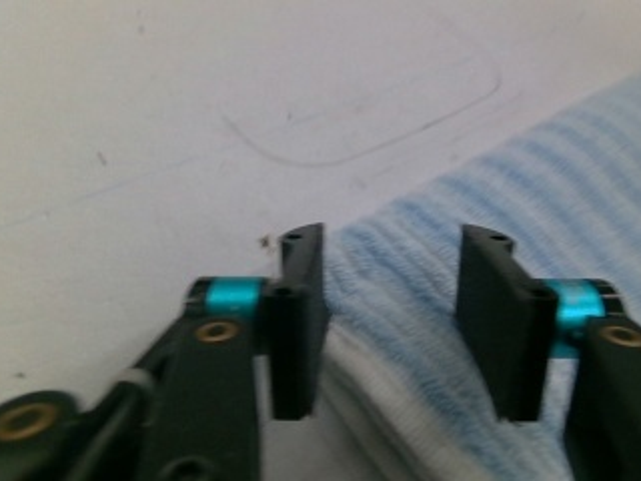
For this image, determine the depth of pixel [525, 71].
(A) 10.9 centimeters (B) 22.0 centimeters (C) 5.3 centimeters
B
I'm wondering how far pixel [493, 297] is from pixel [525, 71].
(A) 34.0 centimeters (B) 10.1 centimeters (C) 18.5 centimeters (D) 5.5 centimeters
C
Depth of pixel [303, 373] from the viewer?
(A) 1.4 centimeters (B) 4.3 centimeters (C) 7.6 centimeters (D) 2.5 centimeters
C
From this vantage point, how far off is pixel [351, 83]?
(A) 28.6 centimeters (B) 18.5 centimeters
B
